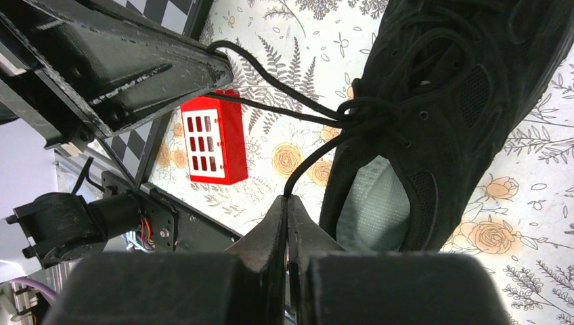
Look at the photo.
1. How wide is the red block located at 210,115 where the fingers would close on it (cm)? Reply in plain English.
Roughly 6.7 cm.
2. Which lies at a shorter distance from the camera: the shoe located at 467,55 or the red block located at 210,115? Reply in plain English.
The shoe is the nearer one.
